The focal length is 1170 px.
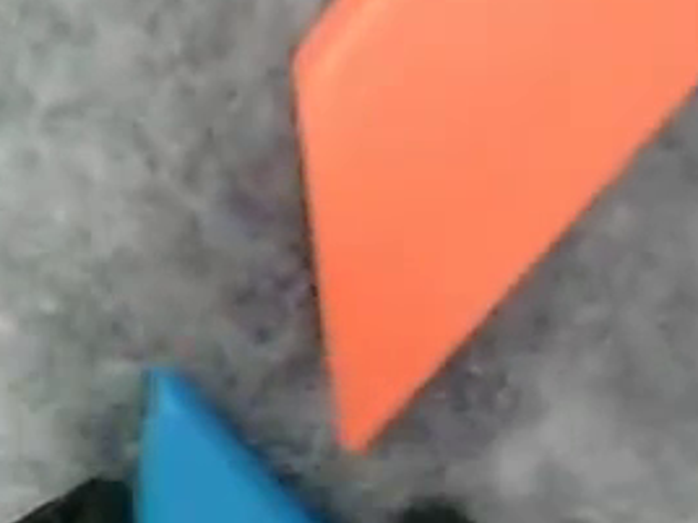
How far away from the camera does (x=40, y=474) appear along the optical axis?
114 mm

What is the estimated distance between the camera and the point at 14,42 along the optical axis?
0.314 ft

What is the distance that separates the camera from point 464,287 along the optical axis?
0.327ft

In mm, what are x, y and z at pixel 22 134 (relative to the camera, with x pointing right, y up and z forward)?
(-28, 11, 99)

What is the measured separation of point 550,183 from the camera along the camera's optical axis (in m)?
0.097

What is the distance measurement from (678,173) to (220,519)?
0.169ft

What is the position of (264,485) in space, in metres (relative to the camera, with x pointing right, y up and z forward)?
(-0.008, -0.021, 0.111)

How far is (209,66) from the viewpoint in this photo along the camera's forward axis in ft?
0.320

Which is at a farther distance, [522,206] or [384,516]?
[384,516]

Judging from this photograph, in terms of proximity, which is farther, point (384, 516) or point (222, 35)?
point (384, 516)

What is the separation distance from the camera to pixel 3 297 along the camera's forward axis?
0.345 feet

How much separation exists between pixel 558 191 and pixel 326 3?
0.024m

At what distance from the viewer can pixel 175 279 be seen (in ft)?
0.347

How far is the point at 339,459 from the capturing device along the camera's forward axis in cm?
11.5

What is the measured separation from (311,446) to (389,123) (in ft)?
0.118
